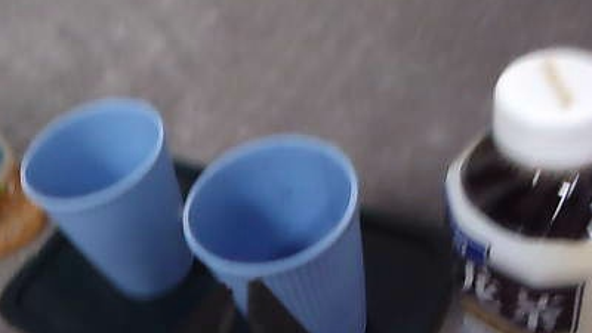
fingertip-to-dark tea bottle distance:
108 mm.
